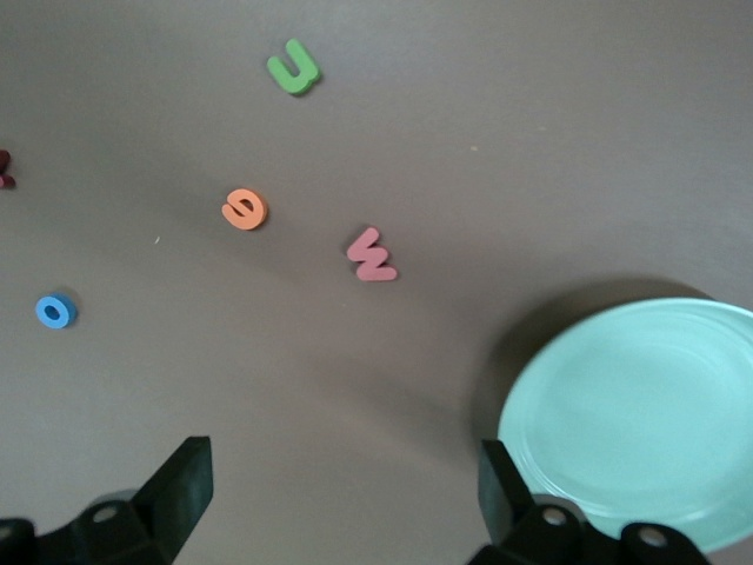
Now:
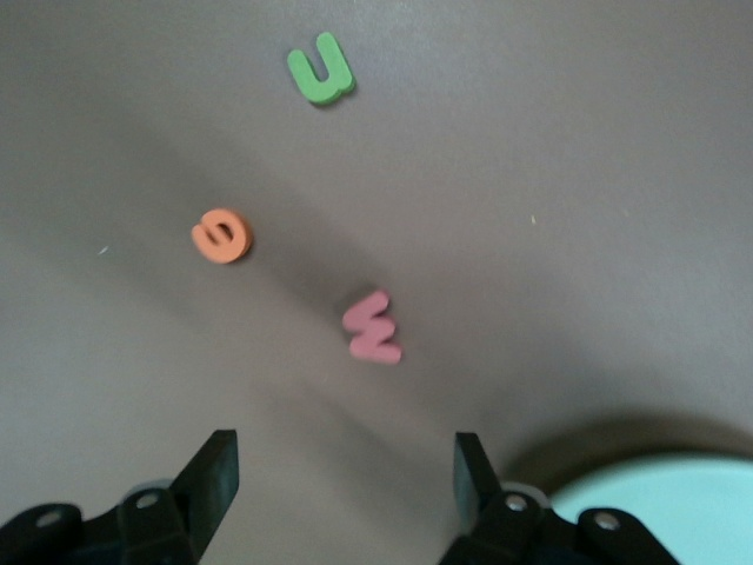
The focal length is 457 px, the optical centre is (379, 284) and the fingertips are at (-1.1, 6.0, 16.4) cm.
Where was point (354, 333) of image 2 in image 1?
[357, 263]
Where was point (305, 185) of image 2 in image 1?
[299, 158]
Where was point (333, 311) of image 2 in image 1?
[339, 251]
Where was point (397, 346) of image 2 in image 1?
[392, 267]
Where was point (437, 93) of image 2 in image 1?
[383, 68]
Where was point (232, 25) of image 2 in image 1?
[221, 47]
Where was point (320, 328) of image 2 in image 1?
[331, 266]
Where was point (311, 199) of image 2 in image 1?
[305, 168]
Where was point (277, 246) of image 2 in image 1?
[287, 210]
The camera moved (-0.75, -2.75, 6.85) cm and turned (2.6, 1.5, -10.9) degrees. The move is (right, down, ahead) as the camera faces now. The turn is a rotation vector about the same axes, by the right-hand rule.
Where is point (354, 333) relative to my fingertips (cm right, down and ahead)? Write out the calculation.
Same point in image 1: (357, 263)
Lens distortion: small
Corrected for the turn = (357, 263) rotated by (-2.6, -1.5, 10.9) degrees = (348, 279)
Disparity in y = 279 - 333 = -54 px
Pixels from centre = 279 - 284 = -5 px
Depth = (focal length * move down - pixels from centre * move ahead) / disparity = (457 * (-2.75) - (-5) * 6.85) / (-54) = (-1256.75 - (-34.25)) / (-54) = -1222.5 / (-54) = 22.6 cm
Right of the camera = (x - centre x) * depth / focal length = (354 - 379) * 22.6 / 457 = -1.2 cm
Down from the camera = (y - centre y) * depth / focal length = (333 - 284) * 22.6 / 457 = 2.4 cm
From the fingertips = (right, down, depth) - fingertips = (-1.2, 2.4, 22.6) - (-1.1, 6.0, 16.4) = (-0.1, -3.6, 6.2) cm
Between the fingers? no
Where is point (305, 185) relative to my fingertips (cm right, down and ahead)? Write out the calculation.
Same point in image 1: (299, 158)
Lens distortion: small, but there's too little parallax to triangulate reliably
Depth: about 21.5 cm
Right of the camera = (x - centre x) * depth / focal length = (305 - 379) * 21.5 / 457 = -3.5 cm
Down from the camera = (y - centre y) * depth / focal length = (185 - 284) * 21.5 / 457 = -4.7 cm
From the fingertips = (right, down, depth) - fingertips = (-3.5, -4.7, 21.5) - (-1.1, 6.0, 16.4) = (-2.4, -10.7, 5.1) cm
Between the fingers? no
